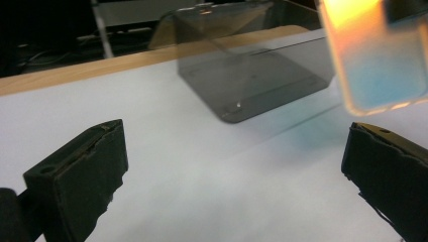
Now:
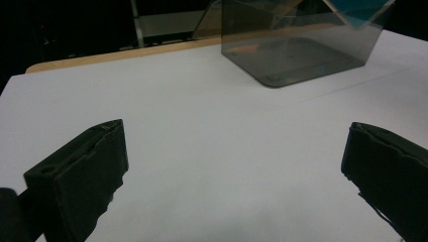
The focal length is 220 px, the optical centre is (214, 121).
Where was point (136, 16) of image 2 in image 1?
[95, 3]
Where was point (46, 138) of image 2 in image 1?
out of view
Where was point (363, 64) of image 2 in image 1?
[327, 85]
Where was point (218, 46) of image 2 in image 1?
[174, 64]
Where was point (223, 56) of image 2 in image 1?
[179, 78]
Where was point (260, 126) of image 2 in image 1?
[213, 181]
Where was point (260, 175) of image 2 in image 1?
out of view
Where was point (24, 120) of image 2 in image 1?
out of view
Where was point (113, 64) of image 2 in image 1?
[48, 91]
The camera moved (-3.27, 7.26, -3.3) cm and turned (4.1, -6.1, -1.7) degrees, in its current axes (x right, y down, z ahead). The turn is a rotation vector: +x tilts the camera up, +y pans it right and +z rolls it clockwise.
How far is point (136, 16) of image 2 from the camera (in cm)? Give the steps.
In image 1: (95, 3)
Lens distortion: small
Corrected for the turn = (95, 3) rotated by (-4.1, 6.1, 1.7) degrees = (130, 25)
Disparity in y = 25 - 16 = 9 px, too small to triangulate
Estimated depth ≈ 154.2 cm
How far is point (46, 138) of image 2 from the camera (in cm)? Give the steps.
In image 1: out of view, so can't triangulate
Estimated depth ≈ 23.5 cm
